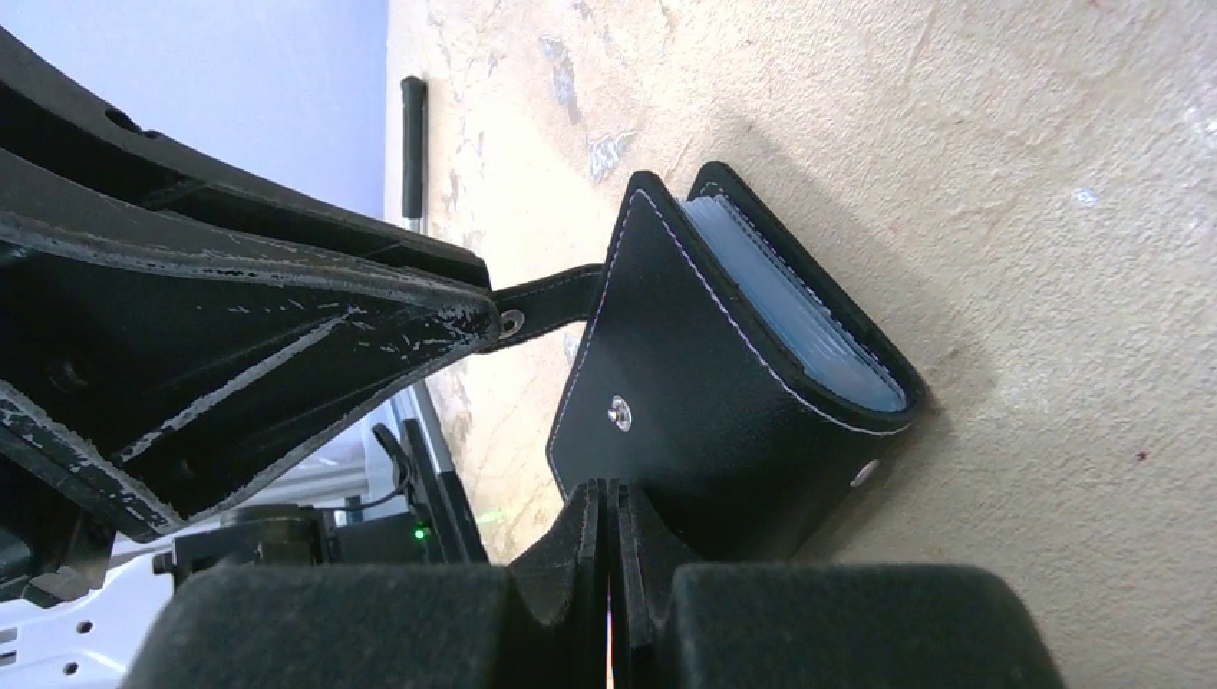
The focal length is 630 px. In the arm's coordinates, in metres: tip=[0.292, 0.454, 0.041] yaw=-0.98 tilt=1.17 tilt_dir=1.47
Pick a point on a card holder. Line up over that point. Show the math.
Card holder: at (741, 395)
Where the gripper would land: (708, 485)
Offset right in the image ≈ 0.041 m
Offset up in the image ≈ 0.032 m
Image right, in the arm's axes = (cos(yaw), sin(yaw)) = (cos(-0.98), sin(-0.98)) = (0.557, -0.830)
Image up, in the arm's axes = (-sin(yaw), cos(yaw)) = (0.830, 0.557)
Move = offset right × image right + offset up × image up = 0.041 × (0.557, -0.830) + 0.032 × (0.830, 0.557) = (0.049, -0.016) m
New position = tip + move = (0.292, 0.454) + (0.049, -0.016) = (0.341, 0.438) m
Length of the move = √(0.049² + (-0.016)²) = 0.052 m
Lined up before moving (within 0.02 m)? 0.052 ≥ 0.02, so no
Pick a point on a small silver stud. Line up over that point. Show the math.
Small silver stud: at (619, 412)
Where the gripper would land: (708, 485)
Offset right in the image ≈ -0.003 m
Offset up in the image ≈ 0.021 m
Image right, in the arm's axes = (cos(yaw), sin(yaw)) = (cos(-0.98), sin(-0.98)) = (0.557, -0.830)
Image up, in the arm's axes = (-sin(yaw), cos(yaw)) = (0.830, 0.557)
Move = offset right × image right + offset up × image up = -0.003 × (0.557, -0.830) + 0.021 × (0.830, 0.557) = (0.016, 0.014) m
New position = tip + move = (0.292, 0.454) + (0.016, 0.014) = (0.308, 0.468) m
Length of the move = √(0.016² + 0.014²) = 0.021 m
Lined up before moving (within 0.02 m)? 0.021 ≥ 0.02, so no
